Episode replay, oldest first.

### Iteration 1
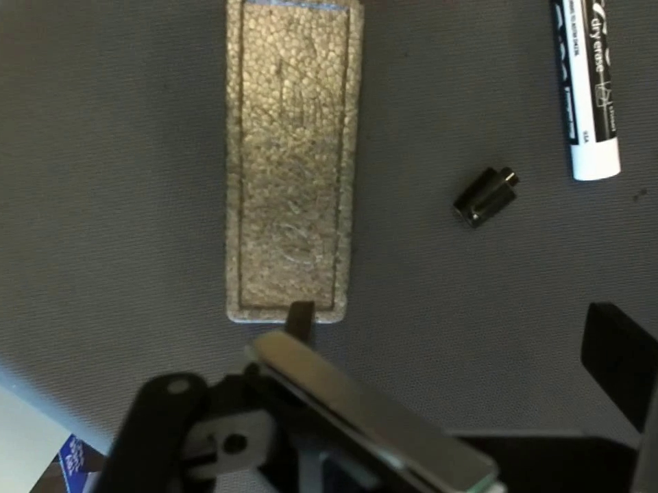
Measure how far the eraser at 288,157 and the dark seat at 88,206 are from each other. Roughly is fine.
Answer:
10 centimeters.
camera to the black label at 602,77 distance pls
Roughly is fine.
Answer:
21 centimeters.
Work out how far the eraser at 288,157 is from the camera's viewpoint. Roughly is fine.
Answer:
20 centimeters.

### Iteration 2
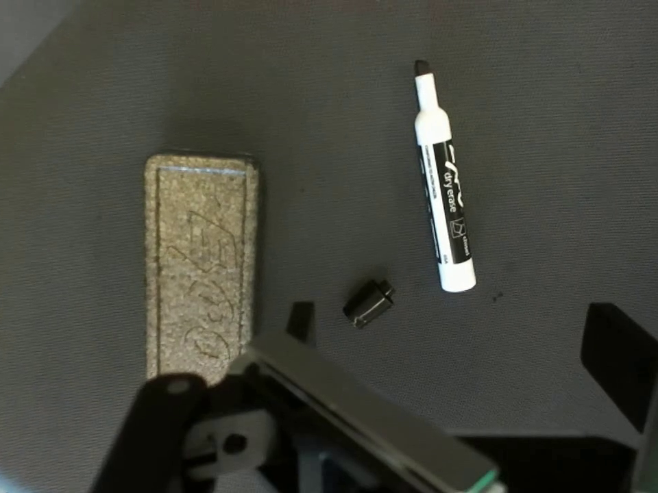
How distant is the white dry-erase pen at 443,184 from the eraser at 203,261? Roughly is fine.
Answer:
13 centimeters.
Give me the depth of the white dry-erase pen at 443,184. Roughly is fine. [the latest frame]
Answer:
26 centimeters.
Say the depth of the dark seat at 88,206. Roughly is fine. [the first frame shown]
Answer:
23 centimeters.
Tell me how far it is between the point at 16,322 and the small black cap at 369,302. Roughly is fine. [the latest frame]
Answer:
18 centimeters.
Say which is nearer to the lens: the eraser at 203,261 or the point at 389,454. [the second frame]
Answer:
The point at 389,454.
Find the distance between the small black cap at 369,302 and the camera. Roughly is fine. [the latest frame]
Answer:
27 centimeters.
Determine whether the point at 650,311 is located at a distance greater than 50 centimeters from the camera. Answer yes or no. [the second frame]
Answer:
No.
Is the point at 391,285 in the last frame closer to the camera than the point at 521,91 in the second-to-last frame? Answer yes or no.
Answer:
No.
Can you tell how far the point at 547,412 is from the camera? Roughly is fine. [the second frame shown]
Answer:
31 centimeters.
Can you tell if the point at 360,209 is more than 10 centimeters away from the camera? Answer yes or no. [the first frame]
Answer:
Yes.
